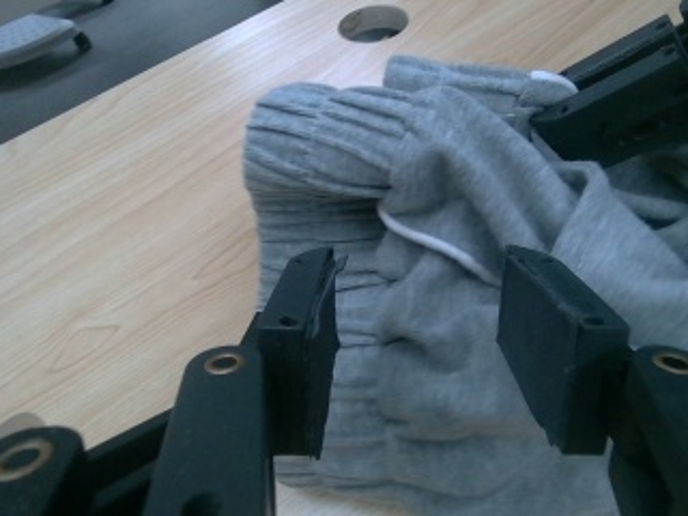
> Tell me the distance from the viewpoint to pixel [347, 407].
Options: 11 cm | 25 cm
11 cm
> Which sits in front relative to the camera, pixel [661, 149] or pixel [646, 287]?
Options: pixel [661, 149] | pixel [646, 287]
pixel [646, 287]
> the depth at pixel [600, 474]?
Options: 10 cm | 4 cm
10 cm
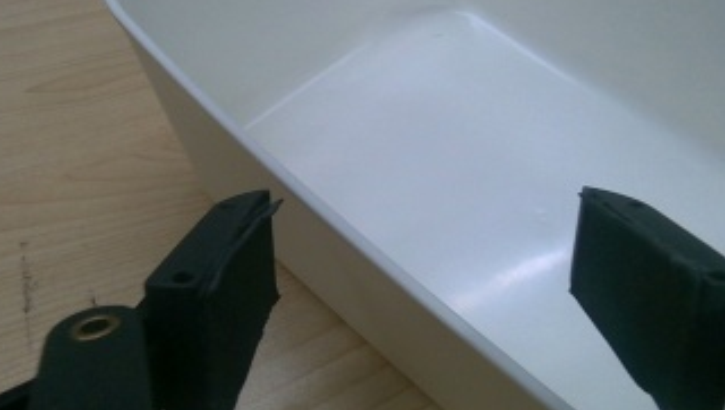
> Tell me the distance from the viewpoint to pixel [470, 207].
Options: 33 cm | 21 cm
21 cm
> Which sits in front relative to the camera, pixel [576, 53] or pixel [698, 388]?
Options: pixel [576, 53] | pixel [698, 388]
pixel [698, 388]
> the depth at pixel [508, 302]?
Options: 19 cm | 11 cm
19 cm
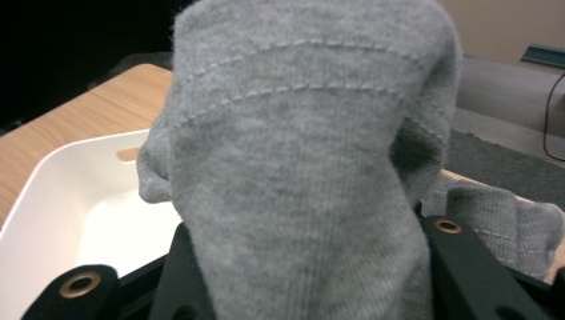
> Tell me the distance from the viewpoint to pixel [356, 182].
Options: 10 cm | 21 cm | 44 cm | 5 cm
5 cm
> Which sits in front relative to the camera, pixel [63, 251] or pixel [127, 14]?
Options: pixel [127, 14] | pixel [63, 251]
pixel [63, 251]
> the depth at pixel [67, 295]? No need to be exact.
6 cm
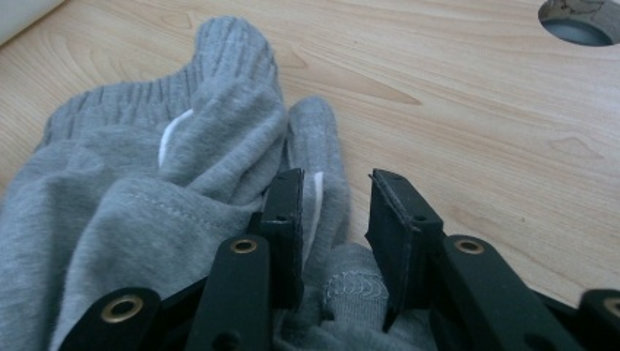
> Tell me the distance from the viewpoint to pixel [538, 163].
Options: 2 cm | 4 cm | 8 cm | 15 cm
15 cm
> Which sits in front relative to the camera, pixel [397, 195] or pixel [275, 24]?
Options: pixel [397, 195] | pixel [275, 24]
pixel [397, 195]
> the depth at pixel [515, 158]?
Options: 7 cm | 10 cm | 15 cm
15 cm
